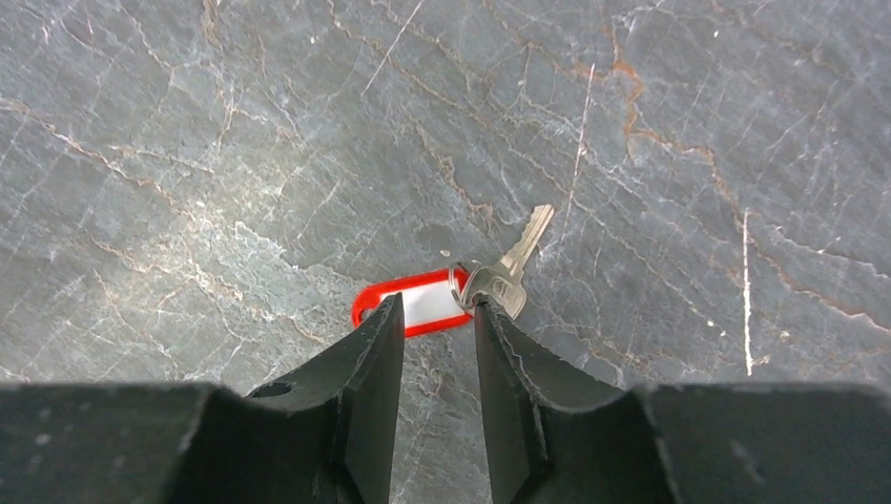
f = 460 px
viewer distance to the red-tagged key at [434, 314] = 17 centimeters.
